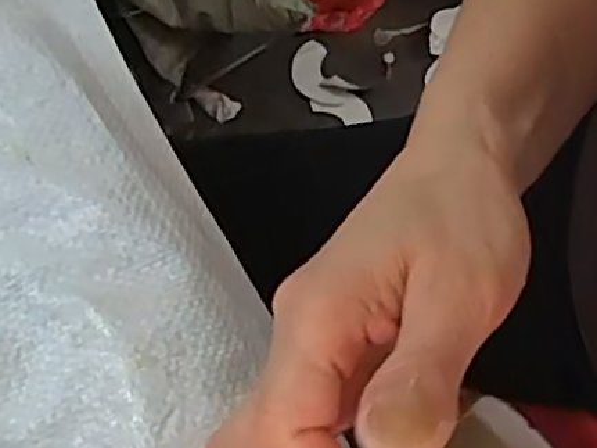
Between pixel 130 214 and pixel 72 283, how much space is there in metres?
0.034

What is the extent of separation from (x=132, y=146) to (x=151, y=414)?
0.119m

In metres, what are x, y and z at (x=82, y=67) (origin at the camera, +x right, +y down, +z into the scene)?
(-0.090, -0.065, 0.355)

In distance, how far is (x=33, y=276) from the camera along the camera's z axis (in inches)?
11.62

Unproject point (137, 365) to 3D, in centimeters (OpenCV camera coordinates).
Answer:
(-5.3, 4.7, 27.2)

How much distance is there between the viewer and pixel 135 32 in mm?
964

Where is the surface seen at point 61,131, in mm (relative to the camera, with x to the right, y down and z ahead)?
(-91, -35, 327)

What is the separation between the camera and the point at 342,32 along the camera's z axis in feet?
3.892

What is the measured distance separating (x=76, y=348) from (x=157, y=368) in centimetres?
3.0

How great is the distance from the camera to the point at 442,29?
1.177 metres

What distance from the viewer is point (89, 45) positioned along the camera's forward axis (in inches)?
14.60

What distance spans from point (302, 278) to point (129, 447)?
98 mm

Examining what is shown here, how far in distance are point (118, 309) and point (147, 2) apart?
0.711 metres

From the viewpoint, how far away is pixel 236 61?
1.164 m

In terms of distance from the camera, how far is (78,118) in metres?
0.331

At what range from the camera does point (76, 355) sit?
280 millimetres

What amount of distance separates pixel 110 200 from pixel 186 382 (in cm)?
8.0

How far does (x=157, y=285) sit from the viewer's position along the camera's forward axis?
0.294m
